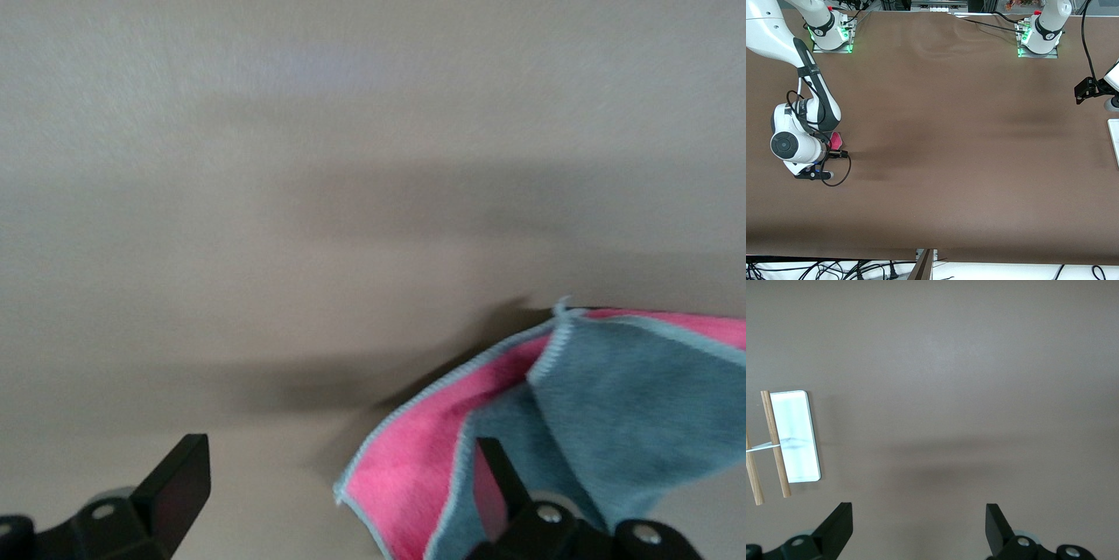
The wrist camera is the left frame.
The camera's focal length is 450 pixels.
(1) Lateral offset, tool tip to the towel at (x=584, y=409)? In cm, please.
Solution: 10.4 centimeters to the right
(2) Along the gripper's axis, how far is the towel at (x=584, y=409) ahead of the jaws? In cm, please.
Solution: 3.4 centimeters
